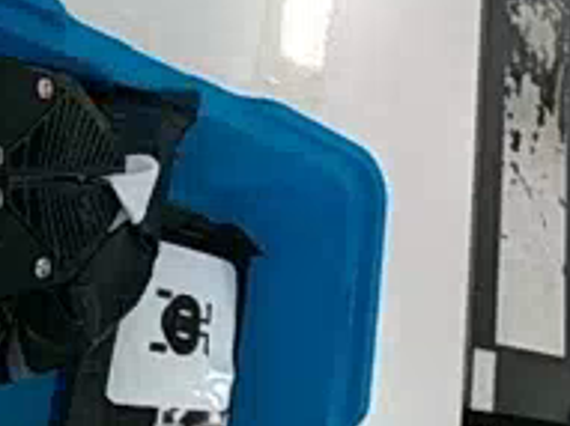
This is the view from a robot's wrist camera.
In the real scene, pixel (365, 284) and pixel (365, 114) are separated by 15.5 cm, point to point.
The depth of pixel (502, 93) exceeds that of pixel (365, 114) by 154.6 cm.
The estimated depth of pixel (407, 350) from the camera is 41.3 cm.
The distance from the camera to pixel (568, 260) is 211.7 cm.
The distance from pixel (505, 287) to pixel (502, 93) is 59.7 cm.
